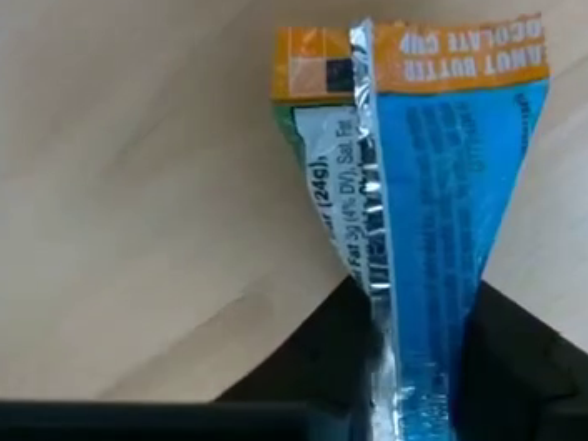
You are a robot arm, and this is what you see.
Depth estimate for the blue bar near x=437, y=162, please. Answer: 2.9 inches
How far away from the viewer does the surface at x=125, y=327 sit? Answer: 4.2 inches
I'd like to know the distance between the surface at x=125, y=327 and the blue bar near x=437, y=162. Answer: 2.7 inches
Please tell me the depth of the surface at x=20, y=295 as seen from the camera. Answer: 3.9 inches
